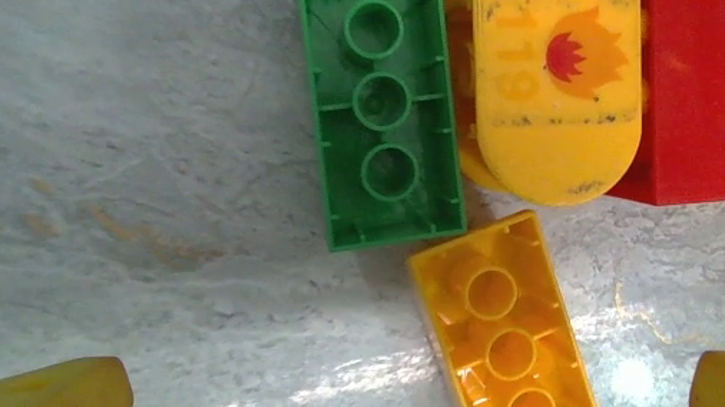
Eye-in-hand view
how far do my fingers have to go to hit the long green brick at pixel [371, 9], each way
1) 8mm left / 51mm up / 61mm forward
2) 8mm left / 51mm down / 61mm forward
1
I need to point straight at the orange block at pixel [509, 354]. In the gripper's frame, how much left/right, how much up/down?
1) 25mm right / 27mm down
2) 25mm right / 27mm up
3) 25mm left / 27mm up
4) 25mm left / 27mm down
1
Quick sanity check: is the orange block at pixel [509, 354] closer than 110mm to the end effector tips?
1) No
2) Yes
2
